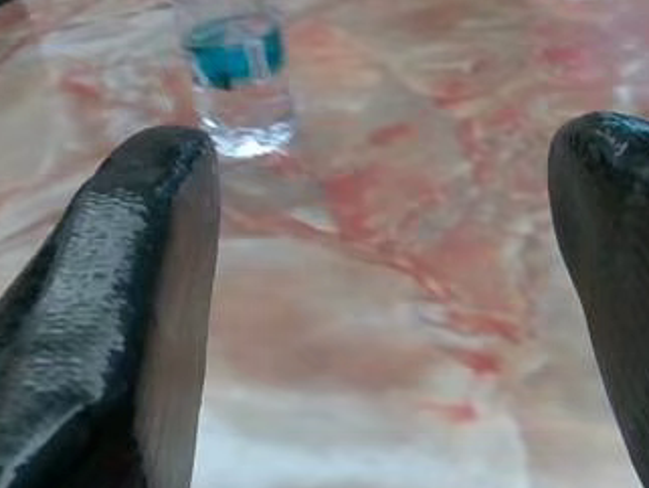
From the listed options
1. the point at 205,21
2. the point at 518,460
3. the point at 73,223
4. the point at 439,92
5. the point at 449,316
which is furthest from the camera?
the point at 439,92

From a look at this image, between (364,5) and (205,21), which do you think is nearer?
(205,21)

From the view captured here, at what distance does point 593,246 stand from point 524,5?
52.8 cm

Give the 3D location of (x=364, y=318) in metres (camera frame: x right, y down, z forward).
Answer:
(0.015, 0.028, 0.311)

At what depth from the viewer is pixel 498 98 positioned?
0.456 meters

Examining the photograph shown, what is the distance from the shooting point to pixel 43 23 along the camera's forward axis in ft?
2.540

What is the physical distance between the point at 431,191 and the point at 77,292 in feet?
1.085

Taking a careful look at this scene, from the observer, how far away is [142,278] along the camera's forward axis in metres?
0.063

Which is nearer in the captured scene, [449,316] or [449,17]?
[449,316]

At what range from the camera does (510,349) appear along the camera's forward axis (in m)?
0.286

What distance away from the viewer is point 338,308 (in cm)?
31.9

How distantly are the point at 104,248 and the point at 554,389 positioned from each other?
222mm

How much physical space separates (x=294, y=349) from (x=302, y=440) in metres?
0.045

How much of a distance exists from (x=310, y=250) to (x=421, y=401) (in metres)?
0.105

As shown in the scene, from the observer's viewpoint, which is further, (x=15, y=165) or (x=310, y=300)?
(x=15, y=165)

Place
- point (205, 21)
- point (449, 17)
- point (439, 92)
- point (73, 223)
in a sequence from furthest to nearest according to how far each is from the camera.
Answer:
point (449, 17) > point (439, 92) > point (205, 21) > point (73, 223)

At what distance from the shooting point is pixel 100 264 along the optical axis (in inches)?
2.51

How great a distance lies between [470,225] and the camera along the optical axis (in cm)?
35.5

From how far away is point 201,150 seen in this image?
88 millimetres

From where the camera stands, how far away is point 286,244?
0.363 meters

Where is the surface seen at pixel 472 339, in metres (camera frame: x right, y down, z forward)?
(0.052, 0.034, 0.294)

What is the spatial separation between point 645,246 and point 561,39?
0.471 meters

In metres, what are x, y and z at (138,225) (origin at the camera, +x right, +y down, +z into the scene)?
(-0.016, -0.001, 0.068)
